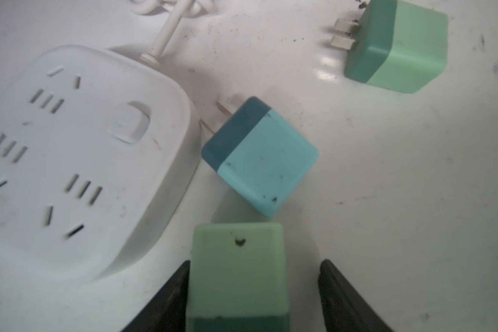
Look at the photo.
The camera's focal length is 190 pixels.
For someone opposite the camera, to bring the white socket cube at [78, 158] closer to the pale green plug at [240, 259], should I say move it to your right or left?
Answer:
left
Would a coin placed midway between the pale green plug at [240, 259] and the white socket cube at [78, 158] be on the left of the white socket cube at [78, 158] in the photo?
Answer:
no
